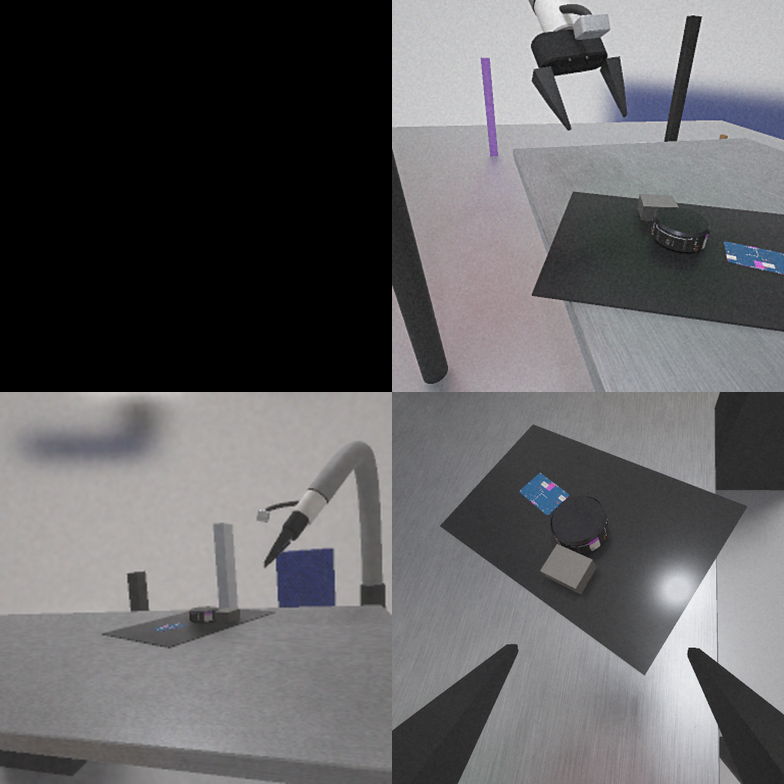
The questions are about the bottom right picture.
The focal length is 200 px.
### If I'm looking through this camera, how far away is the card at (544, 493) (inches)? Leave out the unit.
14.5

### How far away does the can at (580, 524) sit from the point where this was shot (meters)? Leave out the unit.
0.292

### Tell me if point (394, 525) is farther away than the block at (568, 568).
Yes.

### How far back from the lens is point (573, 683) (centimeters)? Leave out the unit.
26.5

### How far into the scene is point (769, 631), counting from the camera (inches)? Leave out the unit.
38.7

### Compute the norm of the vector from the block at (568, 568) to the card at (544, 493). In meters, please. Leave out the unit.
0.176

